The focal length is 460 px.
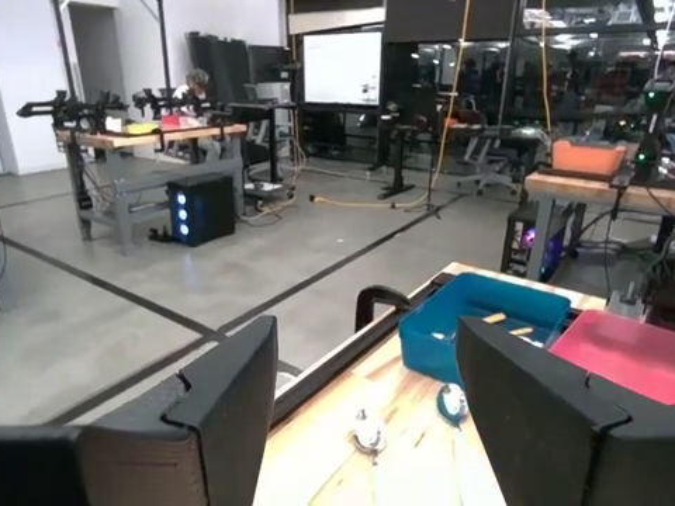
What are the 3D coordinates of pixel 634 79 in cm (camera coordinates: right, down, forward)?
(270.3, -157.9, 418.5)

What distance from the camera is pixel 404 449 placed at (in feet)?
1.690

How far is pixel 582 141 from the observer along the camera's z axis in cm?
195.9

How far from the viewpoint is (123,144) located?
303.5cm

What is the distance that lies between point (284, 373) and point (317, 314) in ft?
1.821

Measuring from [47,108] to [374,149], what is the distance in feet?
12.237

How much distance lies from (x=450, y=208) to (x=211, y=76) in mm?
2601

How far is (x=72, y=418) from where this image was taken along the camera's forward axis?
1.720m

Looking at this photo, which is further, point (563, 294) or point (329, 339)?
point (329, 339)

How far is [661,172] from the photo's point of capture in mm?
1946

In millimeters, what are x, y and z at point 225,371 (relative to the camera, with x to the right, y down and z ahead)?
(-18, 20, 75)

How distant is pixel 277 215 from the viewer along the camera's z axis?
13.822 ft

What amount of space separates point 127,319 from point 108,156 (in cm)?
137.1

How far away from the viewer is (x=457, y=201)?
4.716 metres

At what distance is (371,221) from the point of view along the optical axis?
404.3cm

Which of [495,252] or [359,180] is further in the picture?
[359,180]

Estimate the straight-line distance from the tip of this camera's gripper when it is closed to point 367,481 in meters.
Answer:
0.423

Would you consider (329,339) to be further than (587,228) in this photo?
No

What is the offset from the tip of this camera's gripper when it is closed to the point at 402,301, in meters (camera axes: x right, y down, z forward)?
(0.105, 0.063, 0.675)

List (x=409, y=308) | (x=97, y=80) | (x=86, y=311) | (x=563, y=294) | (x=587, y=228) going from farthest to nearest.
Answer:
(x=97, y=80) → (x=587, y=228) → (x=86, y=311) → (x=563, y=294) → (x=409, y=308)

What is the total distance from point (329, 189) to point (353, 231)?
139.6 centimetres

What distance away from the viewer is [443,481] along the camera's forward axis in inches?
18.59

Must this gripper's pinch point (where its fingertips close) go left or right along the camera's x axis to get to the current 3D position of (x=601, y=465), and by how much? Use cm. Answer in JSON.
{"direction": "right", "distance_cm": 2.7}

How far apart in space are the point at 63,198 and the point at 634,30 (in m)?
5.752

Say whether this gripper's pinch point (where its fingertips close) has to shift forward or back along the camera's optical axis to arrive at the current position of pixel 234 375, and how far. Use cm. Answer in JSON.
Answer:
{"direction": "back", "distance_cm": 3.6}

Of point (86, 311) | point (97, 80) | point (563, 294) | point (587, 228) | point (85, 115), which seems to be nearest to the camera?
point (563, 294)

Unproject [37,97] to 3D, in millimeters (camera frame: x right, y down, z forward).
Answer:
(-3617, -1872, 5352)
